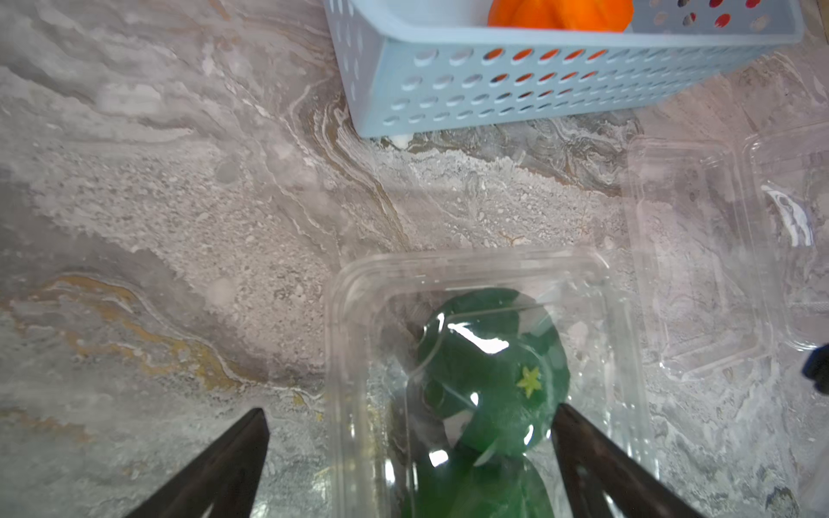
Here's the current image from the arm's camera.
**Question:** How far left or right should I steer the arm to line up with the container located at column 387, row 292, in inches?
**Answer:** It comes to 0.5 in left.

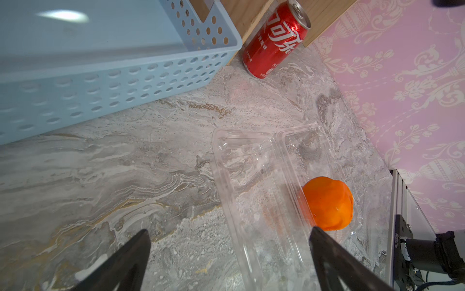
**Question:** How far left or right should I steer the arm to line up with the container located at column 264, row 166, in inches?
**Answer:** It comes to 2.2 in right.

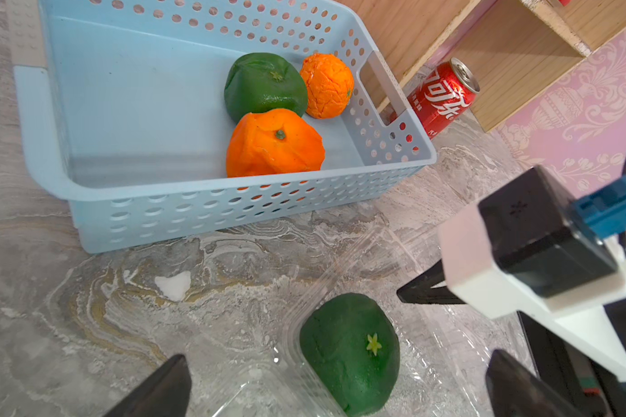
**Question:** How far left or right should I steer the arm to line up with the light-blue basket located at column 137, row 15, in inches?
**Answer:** It comes to 6.9 in left.

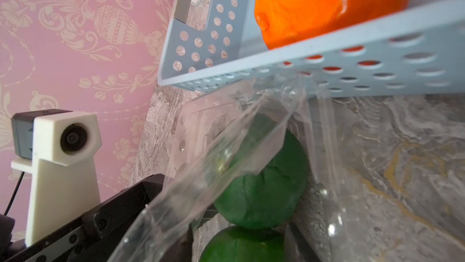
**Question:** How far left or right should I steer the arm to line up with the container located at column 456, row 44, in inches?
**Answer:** It comes to 2.6 in right.

